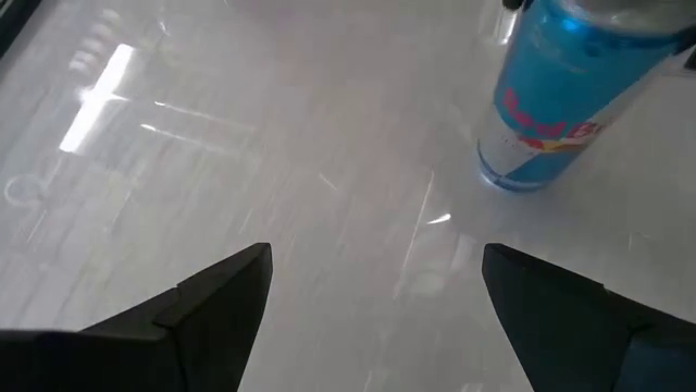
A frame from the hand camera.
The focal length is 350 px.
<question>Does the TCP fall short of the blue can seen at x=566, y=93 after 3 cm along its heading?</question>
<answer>Yes</answer>
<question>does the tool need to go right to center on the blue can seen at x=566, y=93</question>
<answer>Yes</answer>
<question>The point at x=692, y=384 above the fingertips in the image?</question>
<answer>No</answer>
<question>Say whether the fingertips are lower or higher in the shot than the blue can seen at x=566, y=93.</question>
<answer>Lower</answer>
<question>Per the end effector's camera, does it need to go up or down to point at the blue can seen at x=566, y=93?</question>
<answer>up</answer>
